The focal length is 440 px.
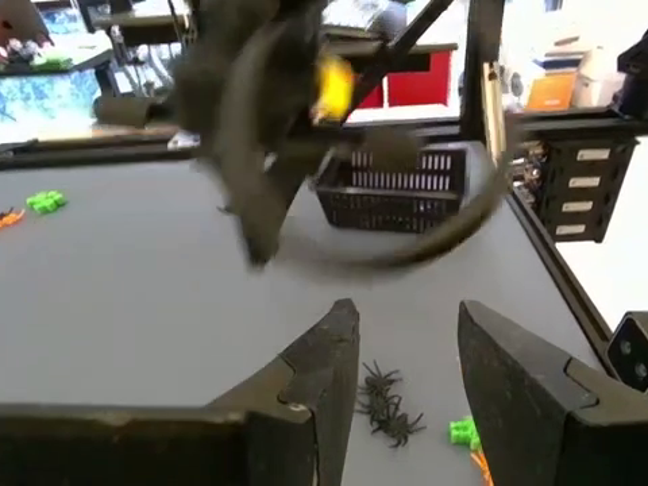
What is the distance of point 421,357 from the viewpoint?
1.040 feet

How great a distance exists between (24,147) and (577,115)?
84.9 centimetres

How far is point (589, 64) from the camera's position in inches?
107.50

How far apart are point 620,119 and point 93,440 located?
0.741 m

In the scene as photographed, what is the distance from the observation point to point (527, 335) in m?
0.079

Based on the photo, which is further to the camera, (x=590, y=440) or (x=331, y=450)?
(x=331, y=450)

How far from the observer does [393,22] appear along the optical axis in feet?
3.420

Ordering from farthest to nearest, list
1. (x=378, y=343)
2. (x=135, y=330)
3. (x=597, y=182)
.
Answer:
(x=597, y=182) → (x=135, y=330) → (x=378, y=343)

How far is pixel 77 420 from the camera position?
0.119 feet

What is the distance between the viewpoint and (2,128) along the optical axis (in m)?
3.196

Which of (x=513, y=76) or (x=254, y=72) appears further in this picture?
(x=513, y=76)

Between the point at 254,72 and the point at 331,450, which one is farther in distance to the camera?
the point at 254,72

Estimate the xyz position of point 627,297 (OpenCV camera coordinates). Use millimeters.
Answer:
(1036, 187, 1412)

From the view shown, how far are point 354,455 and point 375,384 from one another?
5.3 cm

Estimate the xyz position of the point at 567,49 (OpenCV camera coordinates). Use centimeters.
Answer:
(160.5, -127.6, 275.9)

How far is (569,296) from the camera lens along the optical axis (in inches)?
13.71

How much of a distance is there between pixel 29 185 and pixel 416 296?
558 millimetres

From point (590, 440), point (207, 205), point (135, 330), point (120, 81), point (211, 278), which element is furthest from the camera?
point (120, 81)

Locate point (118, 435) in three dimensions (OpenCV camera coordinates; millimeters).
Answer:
(-16, 15, 36)

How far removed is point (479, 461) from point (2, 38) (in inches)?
95.93

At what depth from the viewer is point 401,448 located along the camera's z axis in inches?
10.31

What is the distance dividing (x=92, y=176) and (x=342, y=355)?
0.653 metres

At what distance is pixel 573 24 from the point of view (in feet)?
8.974
